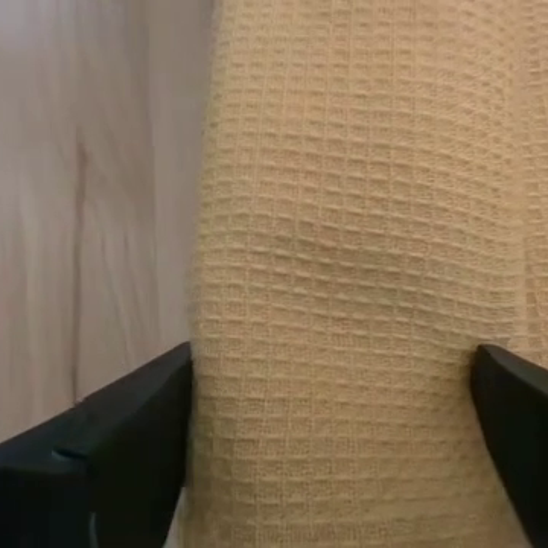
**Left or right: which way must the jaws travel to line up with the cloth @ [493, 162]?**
right

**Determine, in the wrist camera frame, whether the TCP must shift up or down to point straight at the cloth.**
up

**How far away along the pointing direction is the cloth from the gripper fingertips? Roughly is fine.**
0.02 meters

